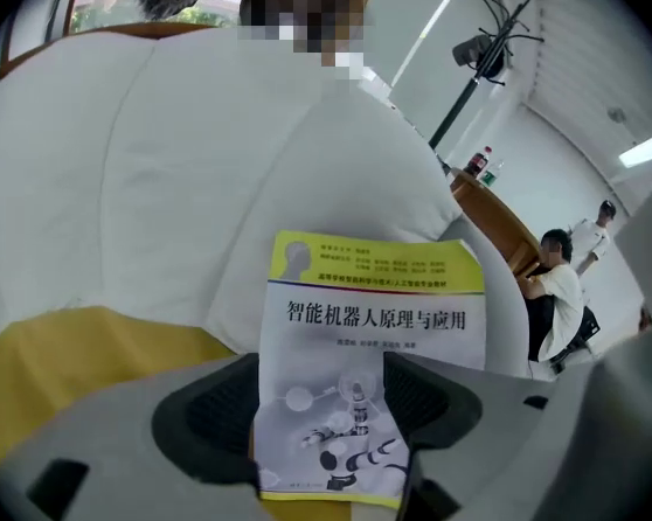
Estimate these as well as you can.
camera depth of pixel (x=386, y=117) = 0.18 m.
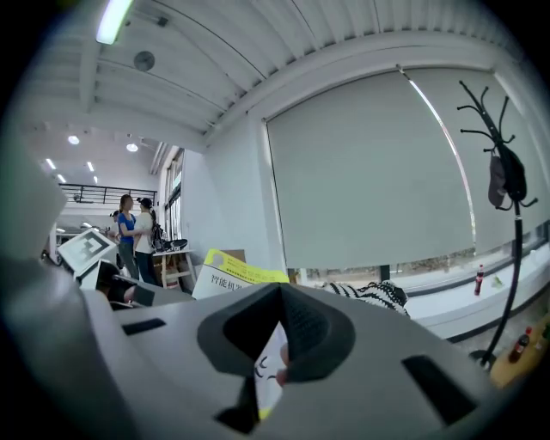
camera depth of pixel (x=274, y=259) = 1.21 m.
